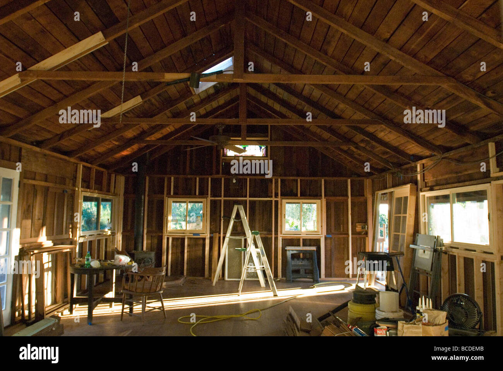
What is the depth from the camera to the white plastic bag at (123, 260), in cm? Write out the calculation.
Edges: (114, 258), (130, 260)
True span parallel to the image plane ≈ 31.7 cm
Apparent span = sqrt((130 - 114)^2 + (260 - 258)^2) = 16 px
Focal length ≈ 330 px
Distance from the camera = focal length * true span / apparent span = 330 * 31.7 / 16 = 653.8 cm
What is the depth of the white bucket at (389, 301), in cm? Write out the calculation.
Edges: (388, 291), (388, 312)
True span parallel to the image plane ≈ 29.4 cm
Apparent span = 312 - 291 = 21 px
Distance from the camera = focal length * true span / apparent span = 330 * 29.4 / 21 = 462.0 cm
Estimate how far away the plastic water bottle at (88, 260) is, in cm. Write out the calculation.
Edges: (87, 251), (87, 268)
True span parallel to the image plane ≈ 29.4 cm
Apparent span = 268 - 251 = 17 px
Distance from the camera = focal length * true span / apparent span = 330 * 29.4 / 17 = 570.7 cm
